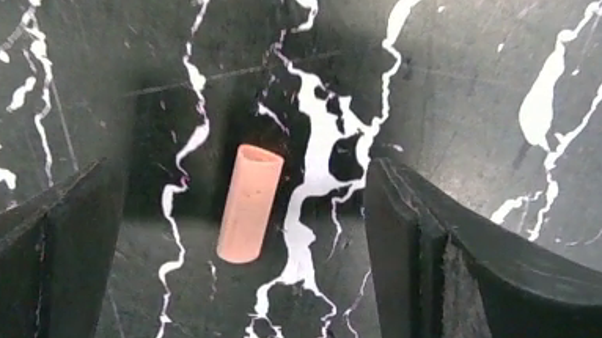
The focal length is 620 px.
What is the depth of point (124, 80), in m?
0.17
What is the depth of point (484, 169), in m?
0.17
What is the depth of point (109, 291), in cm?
18.4
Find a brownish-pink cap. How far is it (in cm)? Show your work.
Position in the image: (260, 165)
Edges: (234, 263), (262, 150)
Size in pixels = sqrt((262 - 234)^2 + (263 - 150)^2) = 116 px
Physical size ≈ 3.3 cm
Depth = focal length * physical size / size in pixels = 620 * 3.3 / 116 = 17.6 cm
